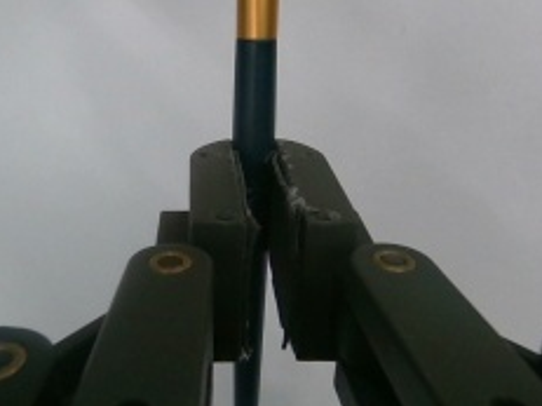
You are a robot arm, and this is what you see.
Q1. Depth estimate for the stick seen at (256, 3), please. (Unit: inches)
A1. 3.2 inches

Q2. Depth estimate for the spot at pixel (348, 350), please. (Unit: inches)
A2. 3.1 inches

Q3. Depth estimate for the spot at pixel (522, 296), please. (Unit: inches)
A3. 6.9 inches

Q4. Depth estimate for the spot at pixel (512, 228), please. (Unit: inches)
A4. 7.0 inches

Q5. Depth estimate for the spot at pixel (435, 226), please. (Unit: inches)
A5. 7.0 inches

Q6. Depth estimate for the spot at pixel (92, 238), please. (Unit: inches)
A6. 6.6 inches

